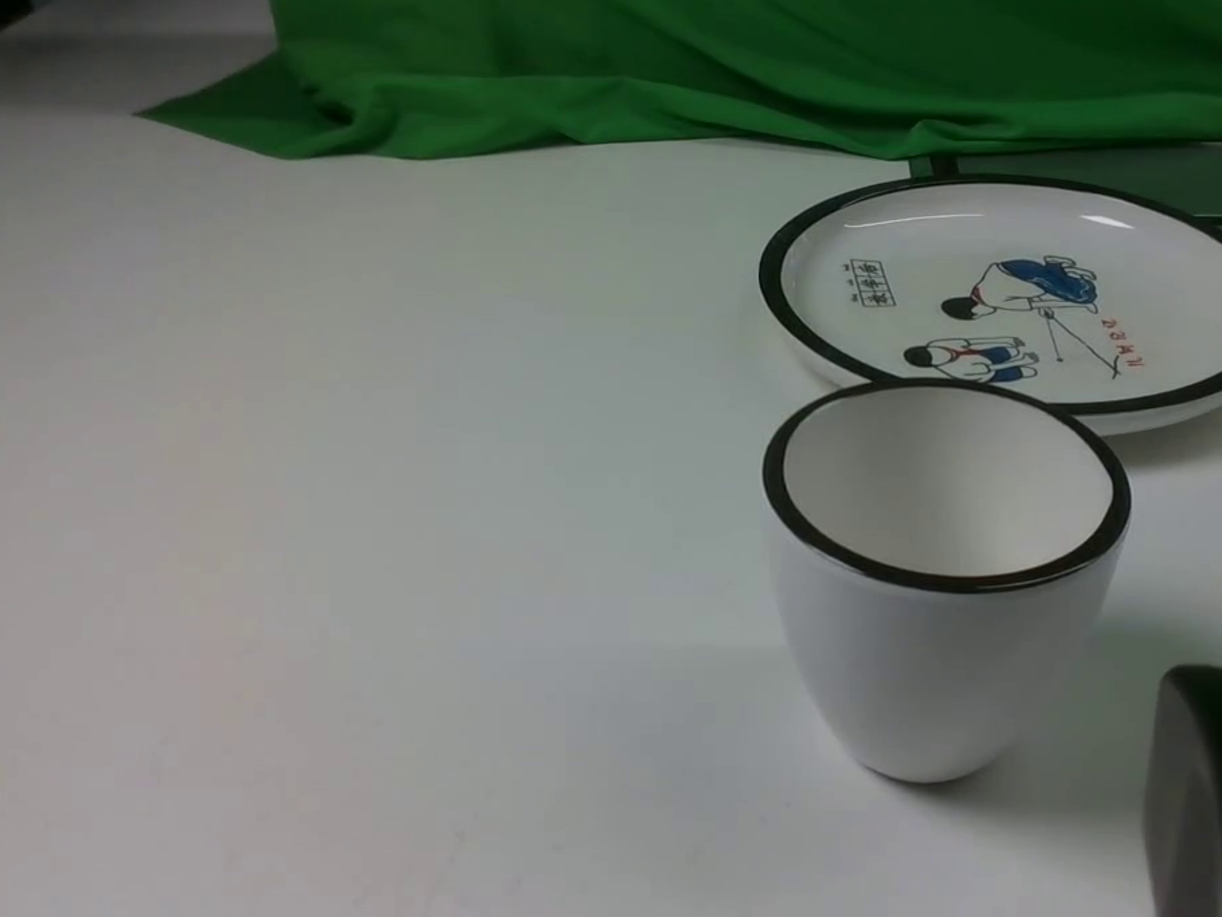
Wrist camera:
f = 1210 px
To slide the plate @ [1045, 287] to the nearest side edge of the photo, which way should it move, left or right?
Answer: right
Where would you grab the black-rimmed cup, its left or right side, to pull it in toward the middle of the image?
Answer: left
